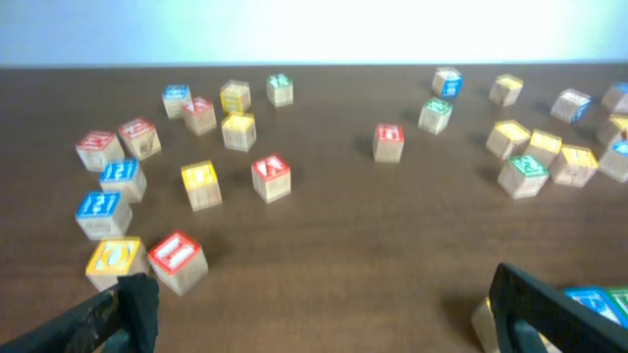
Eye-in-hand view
**Question:** What distance is the blue-lettered block at <123, 177> from the robot's fingertips?
(1) 28.8 centimetres
(2) 238.1 centimetres
(3) 117.8 centimetres
(4) 58.3 centimetres
**Answer:** (1)

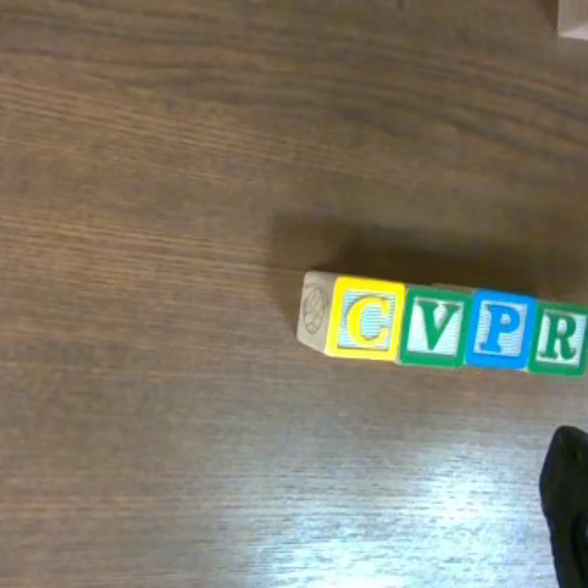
**Question:** What distance is the blue-lettered block at <501, 332> from the robot's fingertips?
(1) 8.8 centimetres
(2) 17.2 centimetres
**Answer:** (2)

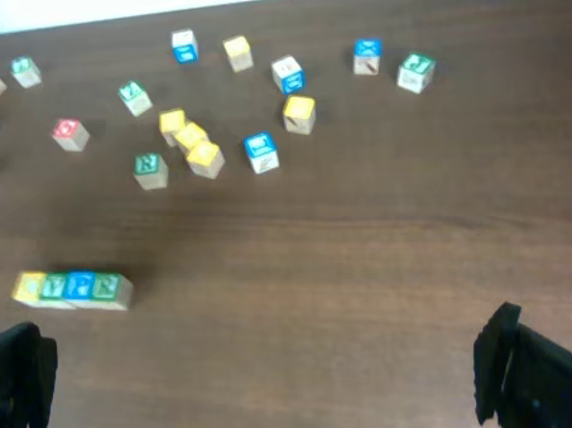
**Question:** What distance is the blue-lettered block at <260, 145> from the robot's fingertips?
(1) 21.8 centimetres
(2) 39.7 centimetres
**Answer:** (2)

